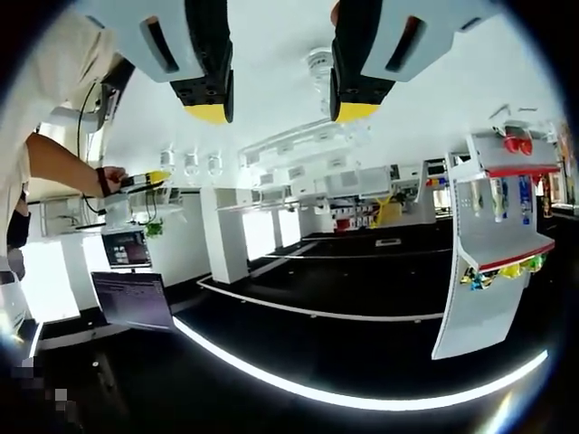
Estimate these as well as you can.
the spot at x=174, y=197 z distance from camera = 2.36 m.
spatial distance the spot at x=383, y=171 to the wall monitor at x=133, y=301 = 1.70 m.
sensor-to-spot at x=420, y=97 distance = 0.27 m.
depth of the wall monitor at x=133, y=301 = 0.73 m.
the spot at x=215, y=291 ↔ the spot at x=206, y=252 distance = 1.52 m.
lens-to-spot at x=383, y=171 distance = 1.10 m.
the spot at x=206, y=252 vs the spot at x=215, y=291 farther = The spot at x=206, y=252.
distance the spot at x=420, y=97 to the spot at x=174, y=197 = 2.77 m.
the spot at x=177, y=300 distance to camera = 3.82 m.
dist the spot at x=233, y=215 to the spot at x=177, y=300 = 2.65 m.
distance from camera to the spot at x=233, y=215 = 4.77 m.
